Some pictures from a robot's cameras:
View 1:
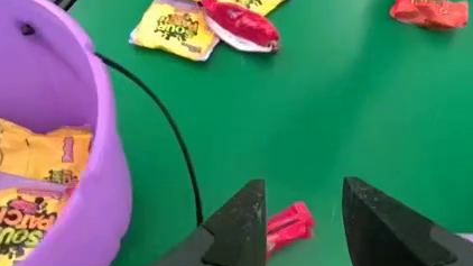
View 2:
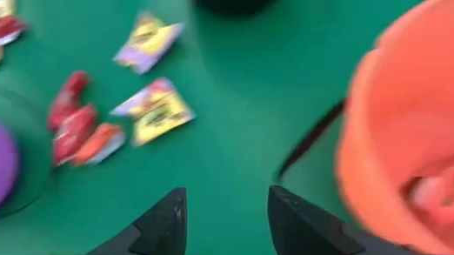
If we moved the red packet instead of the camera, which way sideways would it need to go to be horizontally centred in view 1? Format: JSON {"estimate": "left"}
